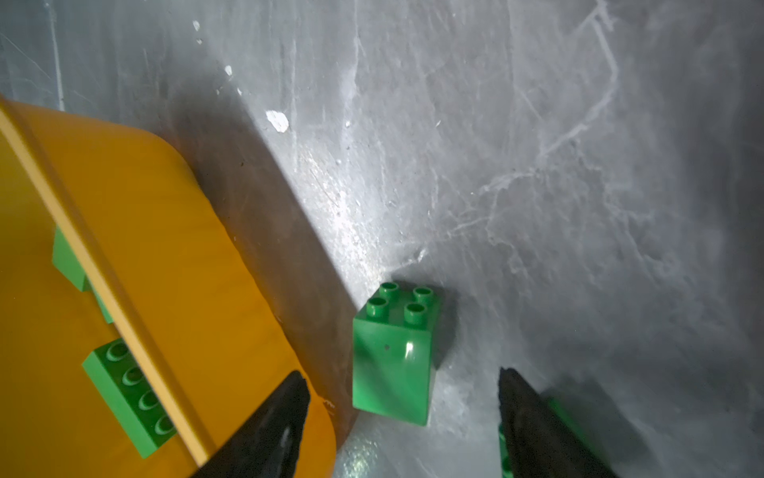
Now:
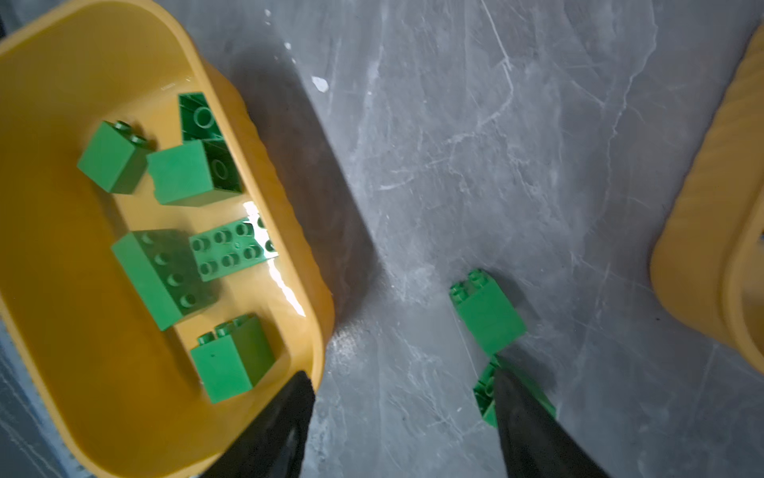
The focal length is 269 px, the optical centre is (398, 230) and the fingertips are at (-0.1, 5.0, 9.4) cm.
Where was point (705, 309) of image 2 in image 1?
out of view
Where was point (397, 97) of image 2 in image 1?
[390, 124]
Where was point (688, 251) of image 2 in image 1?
out of view
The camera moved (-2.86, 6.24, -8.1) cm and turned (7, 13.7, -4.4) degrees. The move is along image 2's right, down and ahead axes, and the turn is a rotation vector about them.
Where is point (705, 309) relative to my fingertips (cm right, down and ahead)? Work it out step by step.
Same point in image 1: out of view, so can't triangulate
Depth by eye: about 15.3 cm
Right of the camera: about 17.6 cm
Down from the camera: about 4.3 cm
From the fingertips = (right, down, depth) - fingertips = (17.6, 4.3, 15.3) - (-0.1, 5.0, 9.4) = (17.7, -0.7, 5.9) cm
Would the fingertips close on that exact spot? no
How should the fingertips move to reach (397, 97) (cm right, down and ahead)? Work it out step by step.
Same point in image 1: (390, 124)
Lens distortion: small
With the camera's turn undone = (390, 124) rotated by (-7, -13.7, 4.4) degrees = (333, 155)
Shift in x = 333 - 397 = -64 px
Pixels from centre = 333 - 398 = -65 px
Depth = (focal length * move right - pixels from centre * move ahead) / shift = (269 * (-2.86) - (-65) * (-8.1)) / (-64) = (-769.34 - 526.5) / (-64) = -1295.84 / (-64) = 20.2 cm
Right of the camera: about -0.1 cm
Down from the camera: about -9.4 cm
From the fingertips = (right, down, depth) - fingertips = (-0.1, -9.4, 20.2) - (-0.1, 5.0, 9.4) = (0.0, -14.4, 10.8) cm
Would the fingertips close on that exact spot? no
